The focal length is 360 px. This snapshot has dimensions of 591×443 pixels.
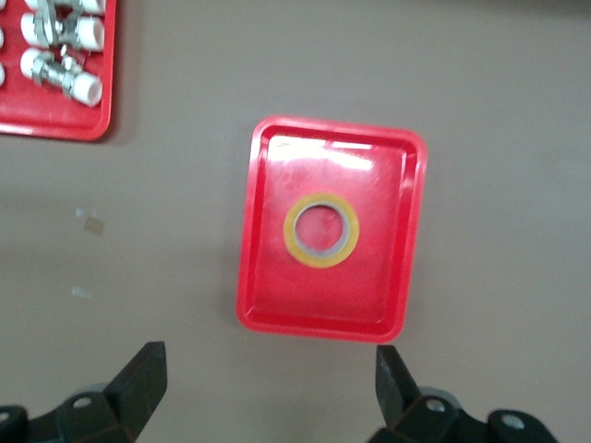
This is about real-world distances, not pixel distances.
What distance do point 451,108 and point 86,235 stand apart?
61.5cm

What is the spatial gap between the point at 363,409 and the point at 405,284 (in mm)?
231

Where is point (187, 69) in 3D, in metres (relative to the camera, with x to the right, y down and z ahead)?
(-0.170, -0.237, 0.549)

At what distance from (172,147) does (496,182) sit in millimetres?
518

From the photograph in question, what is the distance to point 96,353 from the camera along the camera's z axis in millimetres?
591

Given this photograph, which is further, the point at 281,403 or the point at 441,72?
the point at 281,403

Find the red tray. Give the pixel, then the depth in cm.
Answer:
(276, 295), 58.4 cm

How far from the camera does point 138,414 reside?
0.409 feet

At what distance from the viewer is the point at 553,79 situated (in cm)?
55.3

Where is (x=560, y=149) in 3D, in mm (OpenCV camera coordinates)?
(418, -118, 563)

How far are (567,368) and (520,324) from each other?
114 mm

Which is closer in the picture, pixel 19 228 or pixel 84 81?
pixel 84 81

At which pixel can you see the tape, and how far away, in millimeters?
(321, 229), 574 millimeters

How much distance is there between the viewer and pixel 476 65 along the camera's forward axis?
0.55 metres

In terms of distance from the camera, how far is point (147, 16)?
1.774 ft

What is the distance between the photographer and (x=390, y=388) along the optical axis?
125 millimetres

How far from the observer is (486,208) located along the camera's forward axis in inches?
22.50

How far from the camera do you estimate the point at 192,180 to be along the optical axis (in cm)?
56.6

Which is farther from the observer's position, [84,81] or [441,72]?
[441,72]
